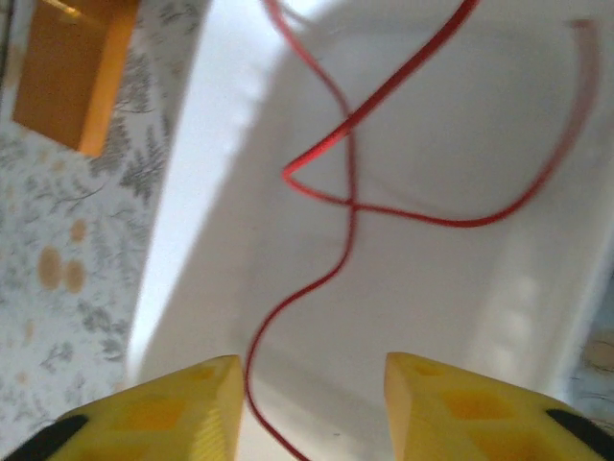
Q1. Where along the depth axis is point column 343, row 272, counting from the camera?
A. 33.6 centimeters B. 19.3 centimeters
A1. B. 19.3 centimeters

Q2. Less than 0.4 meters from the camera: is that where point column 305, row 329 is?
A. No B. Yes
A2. B. Yes

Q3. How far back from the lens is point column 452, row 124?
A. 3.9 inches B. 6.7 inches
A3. B. 6.7 inches

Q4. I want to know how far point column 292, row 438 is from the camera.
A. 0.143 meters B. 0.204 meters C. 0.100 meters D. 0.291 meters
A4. B. 0.204 meters

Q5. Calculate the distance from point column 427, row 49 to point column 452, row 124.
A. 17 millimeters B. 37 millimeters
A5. B. 37 millimeters

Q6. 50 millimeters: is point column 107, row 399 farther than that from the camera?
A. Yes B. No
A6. A. Yes

